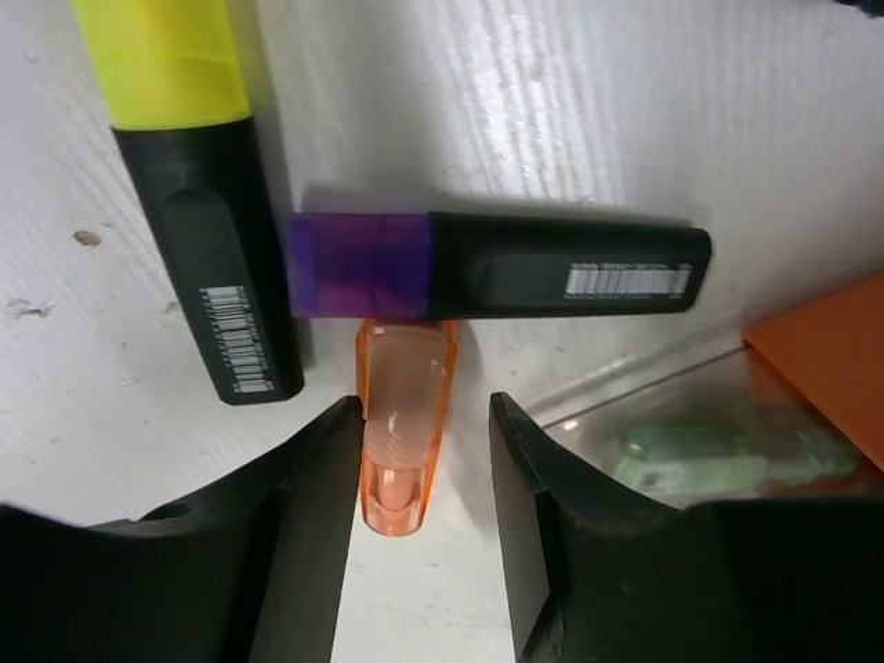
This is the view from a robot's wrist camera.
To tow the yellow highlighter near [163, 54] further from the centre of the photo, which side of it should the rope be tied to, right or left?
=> left
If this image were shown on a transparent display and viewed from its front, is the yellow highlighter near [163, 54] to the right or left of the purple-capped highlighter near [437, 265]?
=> left
